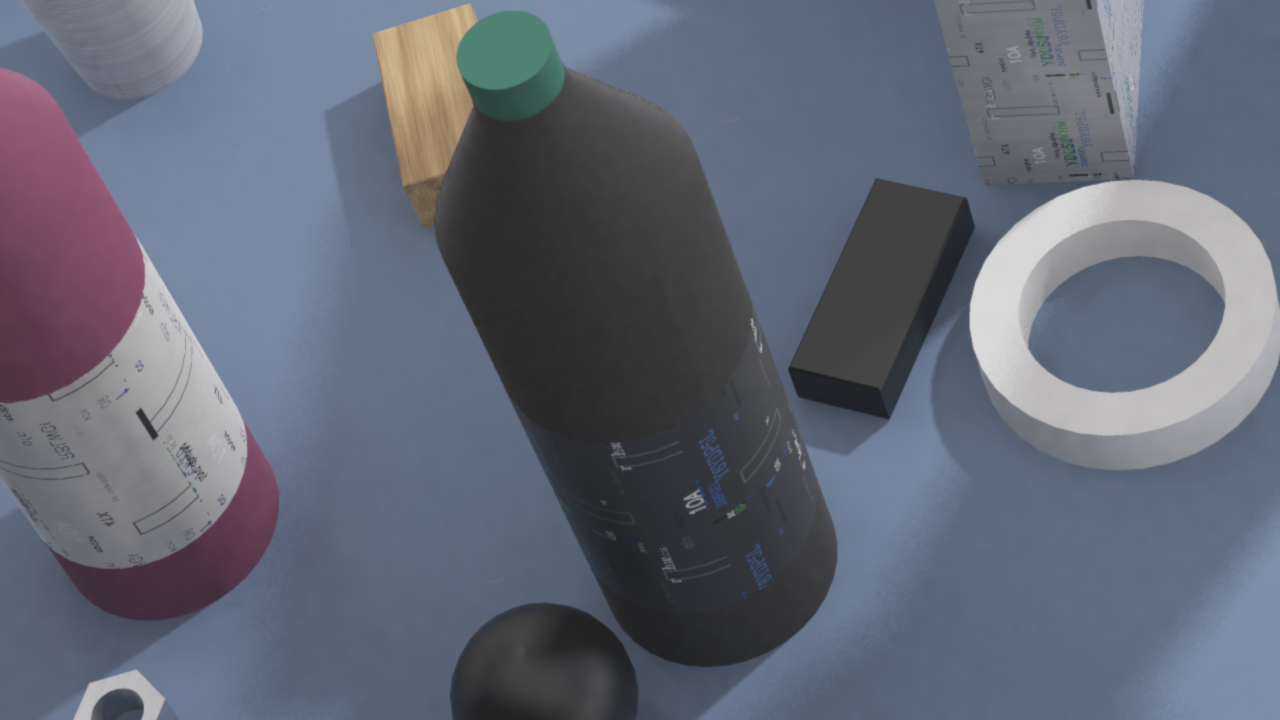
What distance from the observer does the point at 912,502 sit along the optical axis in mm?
1410

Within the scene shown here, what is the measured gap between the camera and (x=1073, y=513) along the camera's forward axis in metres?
1.392

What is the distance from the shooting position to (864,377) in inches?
55.88

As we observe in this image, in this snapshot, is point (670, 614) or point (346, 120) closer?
point (670, 614)

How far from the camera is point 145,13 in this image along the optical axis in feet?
5.127

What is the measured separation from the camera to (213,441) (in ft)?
4.627

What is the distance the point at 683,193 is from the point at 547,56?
0.077 m

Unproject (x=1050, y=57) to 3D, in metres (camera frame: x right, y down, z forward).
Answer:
(0.150, -0.111, 1.407)

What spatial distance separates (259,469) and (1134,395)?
0.331 m

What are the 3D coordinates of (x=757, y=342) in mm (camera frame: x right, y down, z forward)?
(39, -6, 1288)

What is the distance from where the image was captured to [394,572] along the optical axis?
1446 millimetres

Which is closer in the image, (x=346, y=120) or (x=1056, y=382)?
(x=1056, y=382)

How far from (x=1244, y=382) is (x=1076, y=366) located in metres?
0.071

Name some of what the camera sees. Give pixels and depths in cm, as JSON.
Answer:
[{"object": "block", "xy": [882, 298], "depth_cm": 143.7}]

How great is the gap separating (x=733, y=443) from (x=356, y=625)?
213 mm

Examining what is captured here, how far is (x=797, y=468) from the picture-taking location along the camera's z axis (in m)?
1.344

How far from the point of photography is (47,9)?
1548 mm

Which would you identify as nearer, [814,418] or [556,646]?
[556,646]
